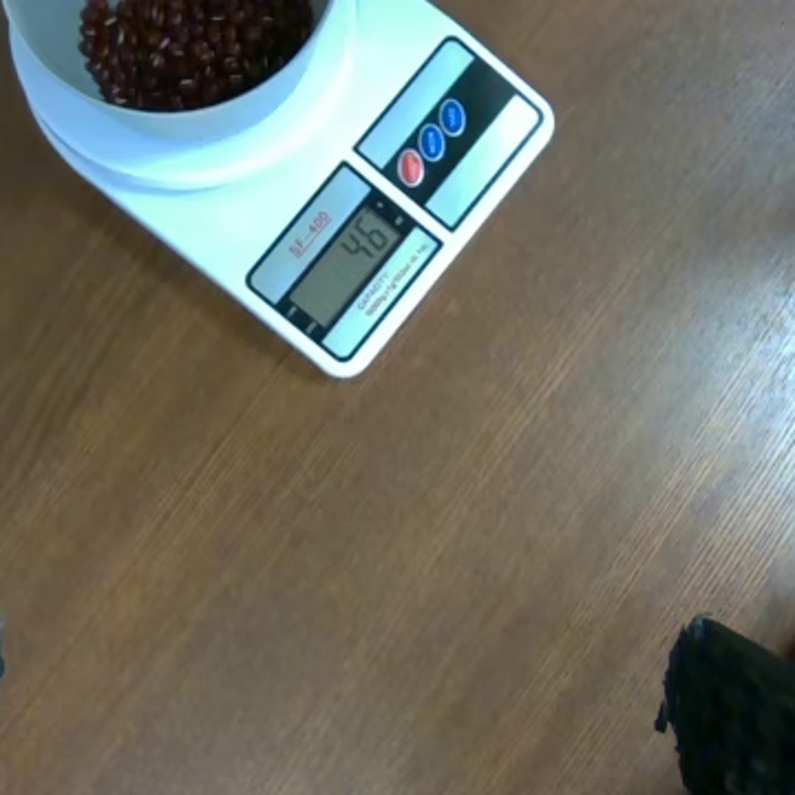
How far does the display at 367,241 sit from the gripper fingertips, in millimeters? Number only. 232
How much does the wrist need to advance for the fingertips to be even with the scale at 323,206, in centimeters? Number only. 23.6
